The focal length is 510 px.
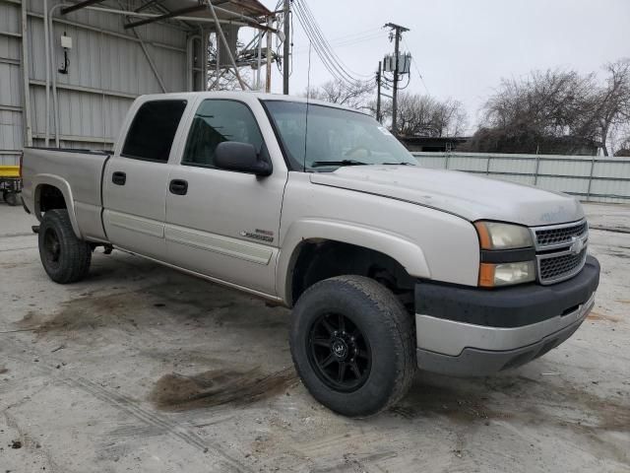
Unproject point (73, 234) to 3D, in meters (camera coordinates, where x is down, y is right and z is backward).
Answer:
(-0.03, -2.48, -5.25)

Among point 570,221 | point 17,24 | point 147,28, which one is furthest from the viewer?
point 147,28

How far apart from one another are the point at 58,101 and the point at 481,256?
42.1 feet

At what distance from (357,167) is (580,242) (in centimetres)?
144

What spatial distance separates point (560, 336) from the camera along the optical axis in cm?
278

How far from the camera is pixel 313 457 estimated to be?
102 inches

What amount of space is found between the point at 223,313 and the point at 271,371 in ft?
4.34

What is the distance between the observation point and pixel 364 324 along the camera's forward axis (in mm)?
2713

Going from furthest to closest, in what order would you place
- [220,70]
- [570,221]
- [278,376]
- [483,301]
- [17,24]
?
[220,70]
[17,24]
[278,376]
[570,221]
[483,301]

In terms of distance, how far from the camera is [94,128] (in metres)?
13.4

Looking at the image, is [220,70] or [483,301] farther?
[220,70]

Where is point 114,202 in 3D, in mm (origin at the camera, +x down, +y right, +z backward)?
(-303, -1784, -4551)

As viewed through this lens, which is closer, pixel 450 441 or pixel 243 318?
pixel 450 441

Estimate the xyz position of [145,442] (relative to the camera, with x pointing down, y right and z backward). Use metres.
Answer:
(1.07, -0.88, -2.65)

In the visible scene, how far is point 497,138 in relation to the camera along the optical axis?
33.1m

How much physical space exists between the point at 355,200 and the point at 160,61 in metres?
13.4

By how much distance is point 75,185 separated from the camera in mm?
5000

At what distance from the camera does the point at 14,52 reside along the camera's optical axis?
1179cm

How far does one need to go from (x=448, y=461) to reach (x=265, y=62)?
14969 millimetres

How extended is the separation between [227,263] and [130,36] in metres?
12.2

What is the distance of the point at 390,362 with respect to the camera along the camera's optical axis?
8.66 ft

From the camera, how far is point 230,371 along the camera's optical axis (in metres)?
3.58

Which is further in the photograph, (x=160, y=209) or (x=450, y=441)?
(x=160, y=209)
